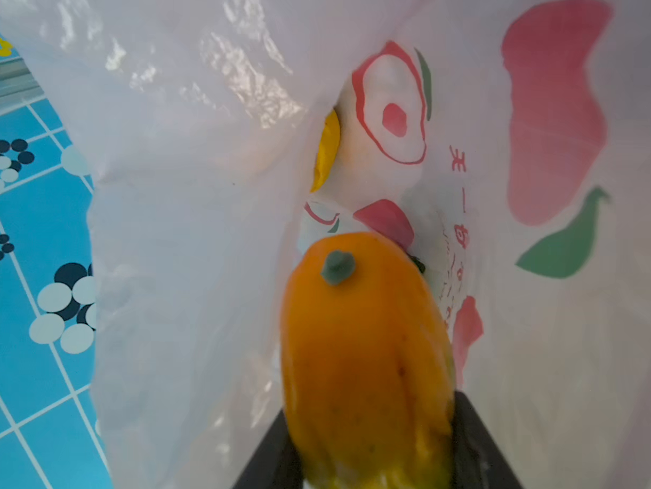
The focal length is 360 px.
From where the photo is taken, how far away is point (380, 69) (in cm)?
16.0

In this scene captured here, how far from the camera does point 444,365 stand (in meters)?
0.080

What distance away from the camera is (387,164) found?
0.654 feet

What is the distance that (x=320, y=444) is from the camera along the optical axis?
0.075 meters

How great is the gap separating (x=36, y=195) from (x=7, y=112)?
117 millimetres

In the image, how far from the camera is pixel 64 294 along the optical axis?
52.6cm

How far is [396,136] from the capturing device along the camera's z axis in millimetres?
181

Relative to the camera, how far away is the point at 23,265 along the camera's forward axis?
51.8cm

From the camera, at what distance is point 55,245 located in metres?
0.530

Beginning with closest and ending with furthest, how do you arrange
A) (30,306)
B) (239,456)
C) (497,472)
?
1. (497,472)
2. (239,456)
3. (30,306)

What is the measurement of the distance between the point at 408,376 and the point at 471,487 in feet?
0.064

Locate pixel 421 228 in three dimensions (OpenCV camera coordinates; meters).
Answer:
(0.057, -0.009, 0.204)

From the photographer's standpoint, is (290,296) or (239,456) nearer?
(290,296)

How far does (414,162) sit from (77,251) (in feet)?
1.733

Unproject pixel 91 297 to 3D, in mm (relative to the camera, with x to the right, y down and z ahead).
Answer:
(-317, 64, 534)

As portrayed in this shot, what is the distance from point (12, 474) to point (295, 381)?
0.594 m

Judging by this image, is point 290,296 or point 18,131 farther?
point 18,131
